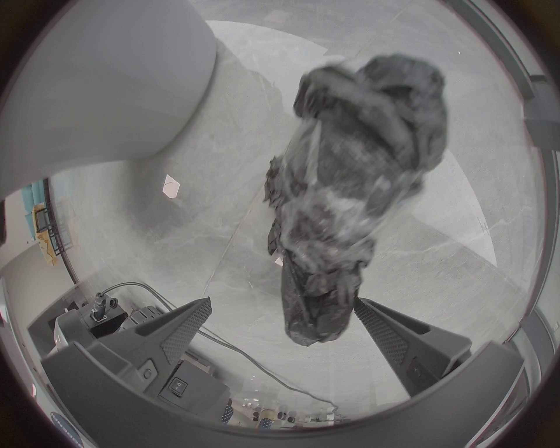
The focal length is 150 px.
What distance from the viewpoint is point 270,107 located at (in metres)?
0.10

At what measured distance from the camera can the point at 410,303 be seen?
0.13 metres

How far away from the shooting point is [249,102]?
105mm

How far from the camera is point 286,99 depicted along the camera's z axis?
0.325ft

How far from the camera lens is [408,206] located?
0.10m

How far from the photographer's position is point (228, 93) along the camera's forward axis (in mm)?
104

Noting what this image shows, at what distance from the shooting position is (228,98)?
0.11m

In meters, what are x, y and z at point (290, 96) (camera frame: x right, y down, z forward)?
(0.009, -0.102, 0.098)

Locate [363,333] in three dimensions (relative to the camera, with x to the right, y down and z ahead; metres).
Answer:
(0.114, 0.146, 0.161)

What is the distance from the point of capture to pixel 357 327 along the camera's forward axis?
0.16 meters

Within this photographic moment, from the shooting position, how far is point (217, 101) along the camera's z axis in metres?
0.11
